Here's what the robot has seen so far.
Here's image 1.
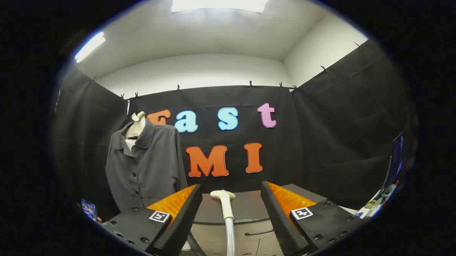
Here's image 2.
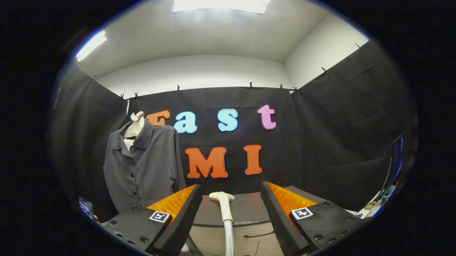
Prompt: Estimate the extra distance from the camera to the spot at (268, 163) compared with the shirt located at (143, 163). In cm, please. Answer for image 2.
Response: It's 72.9 cm farther away.

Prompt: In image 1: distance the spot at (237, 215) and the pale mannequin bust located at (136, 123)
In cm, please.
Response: That's roughly 65.9 cm.

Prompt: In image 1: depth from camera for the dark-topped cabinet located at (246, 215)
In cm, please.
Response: 35.9 cm, roughly.

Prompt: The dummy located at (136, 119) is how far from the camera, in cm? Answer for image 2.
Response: It's about 49.3 cm away.

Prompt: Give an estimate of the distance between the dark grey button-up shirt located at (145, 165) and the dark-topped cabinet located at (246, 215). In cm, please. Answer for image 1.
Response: About 46.7 cm, straight-line.

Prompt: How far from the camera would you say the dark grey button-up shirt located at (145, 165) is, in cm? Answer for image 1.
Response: Roughly 41.7 cm from the viewpoint.

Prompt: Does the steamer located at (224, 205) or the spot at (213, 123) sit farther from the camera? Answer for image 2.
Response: The spot at (213, 123), by depth.

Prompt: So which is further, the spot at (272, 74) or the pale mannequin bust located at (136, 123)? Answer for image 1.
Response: Probably the spot at (272, 74).

